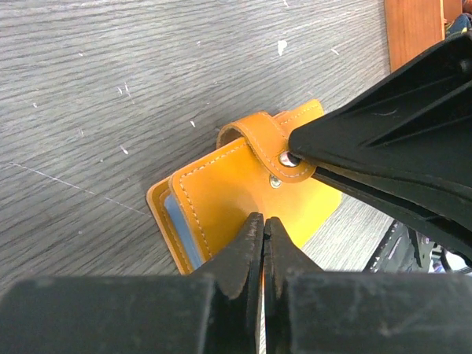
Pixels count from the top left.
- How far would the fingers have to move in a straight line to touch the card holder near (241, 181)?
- roughly 0.8 in
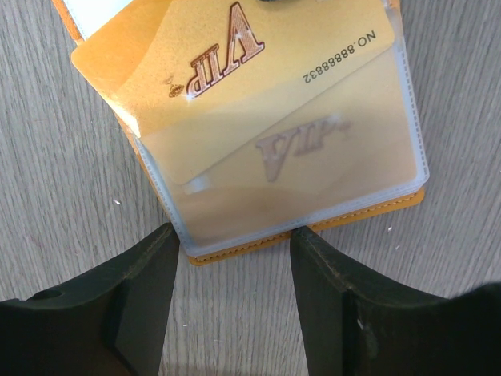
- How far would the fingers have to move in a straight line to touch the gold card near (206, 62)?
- roughly 2.8 in
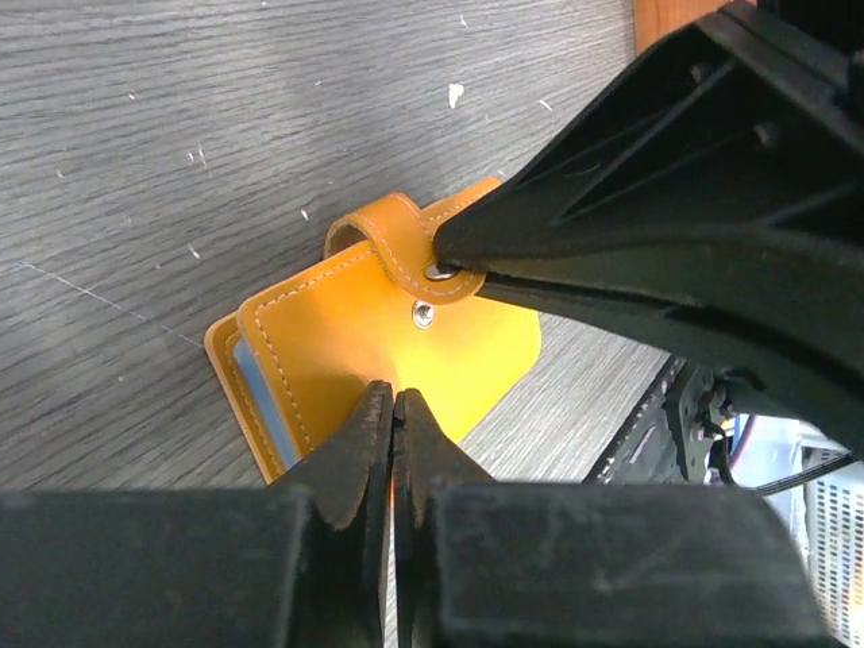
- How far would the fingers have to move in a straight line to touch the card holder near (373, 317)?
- roughly 0.8 in
